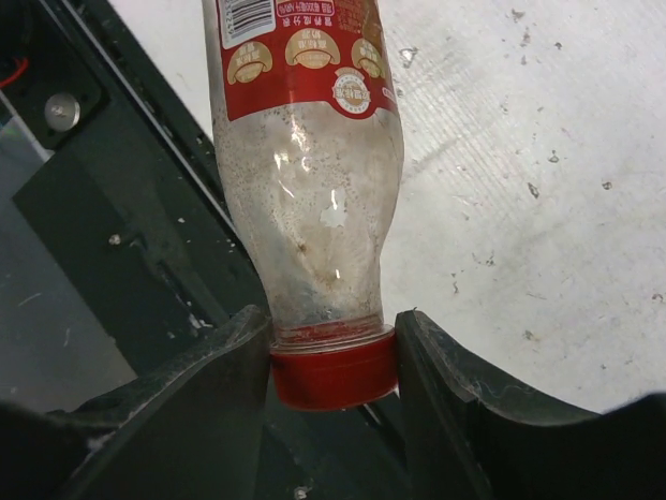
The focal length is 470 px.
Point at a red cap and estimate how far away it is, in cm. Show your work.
Position in the image: (327, 381)
Edges: (276, 387), (396, 363)
Span in the image = √((396 − 276)² + (387 − 363)²) = 122 px
Real span ≈ 3.5 cm
Depth = focal length × real span ÷ span in the image = 470 × 3.5 ÷ 122 = 13.5 cm
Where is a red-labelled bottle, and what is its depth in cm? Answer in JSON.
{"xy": [306, 113], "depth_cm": 12.4}
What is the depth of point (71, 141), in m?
0.36
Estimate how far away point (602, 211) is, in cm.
29.5
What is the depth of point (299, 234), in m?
0.13
